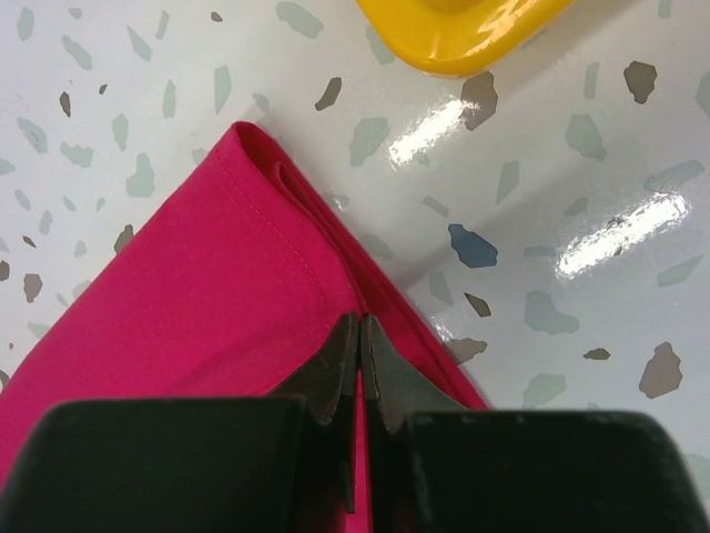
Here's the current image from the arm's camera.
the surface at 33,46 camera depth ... 0.19 meters
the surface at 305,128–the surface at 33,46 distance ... 0.14 meters
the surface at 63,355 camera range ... 0.24 meters
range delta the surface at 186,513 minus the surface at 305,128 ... -0.14 meters
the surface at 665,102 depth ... 0.13 meters
